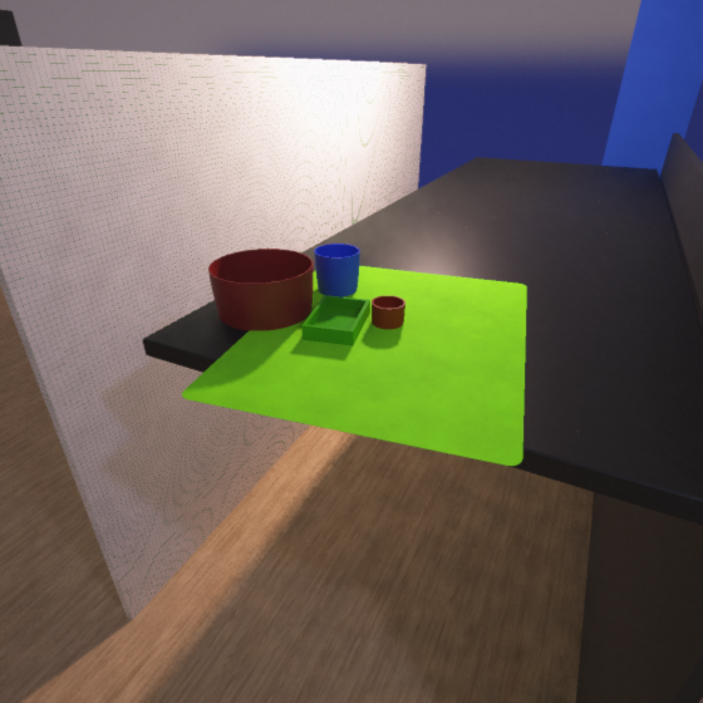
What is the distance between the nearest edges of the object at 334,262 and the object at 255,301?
26 mm
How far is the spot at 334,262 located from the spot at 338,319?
111 mm
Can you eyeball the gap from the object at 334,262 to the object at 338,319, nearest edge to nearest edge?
45 mm
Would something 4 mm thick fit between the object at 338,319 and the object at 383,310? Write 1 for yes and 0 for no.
1
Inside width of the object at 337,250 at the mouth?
73 mm
